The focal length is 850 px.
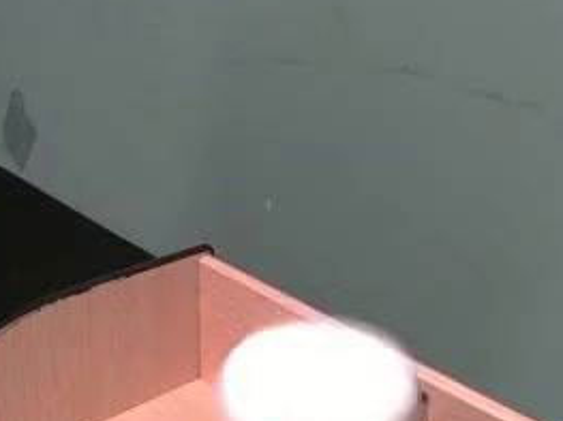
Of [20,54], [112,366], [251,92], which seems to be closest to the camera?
[112,366]

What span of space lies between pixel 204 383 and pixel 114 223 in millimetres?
366

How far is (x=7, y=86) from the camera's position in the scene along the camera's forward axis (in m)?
0.76

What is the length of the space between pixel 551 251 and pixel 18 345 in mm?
237

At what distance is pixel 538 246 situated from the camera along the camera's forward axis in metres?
0.39

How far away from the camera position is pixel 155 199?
0.62 meters

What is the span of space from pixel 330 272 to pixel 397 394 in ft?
1.17

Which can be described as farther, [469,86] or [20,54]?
[20,54]

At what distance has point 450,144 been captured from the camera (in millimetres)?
412

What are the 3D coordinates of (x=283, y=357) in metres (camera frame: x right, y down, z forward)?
(0.000, 0.026, 0.149)

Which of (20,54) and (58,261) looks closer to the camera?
(58,261)

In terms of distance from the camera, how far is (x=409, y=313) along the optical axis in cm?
45.6

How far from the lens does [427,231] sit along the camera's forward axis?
0.43m

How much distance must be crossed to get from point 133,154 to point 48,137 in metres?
0.14

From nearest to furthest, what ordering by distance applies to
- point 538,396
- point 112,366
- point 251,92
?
point 112,366 < point 538,396 < point 251,92

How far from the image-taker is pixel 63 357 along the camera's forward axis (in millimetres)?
284

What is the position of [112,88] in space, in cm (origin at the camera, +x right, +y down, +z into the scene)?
(-12.6, -9.0, 63.1)

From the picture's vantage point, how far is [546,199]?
1.243ft

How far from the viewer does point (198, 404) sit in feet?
1.04

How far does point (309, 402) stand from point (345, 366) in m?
0.01

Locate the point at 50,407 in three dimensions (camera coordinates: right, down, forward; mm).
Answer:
(-79, 68, 286)

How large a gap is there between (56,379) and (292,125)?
24.9 centimetres

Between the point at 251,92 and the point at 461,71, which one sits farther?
the point at 251,92
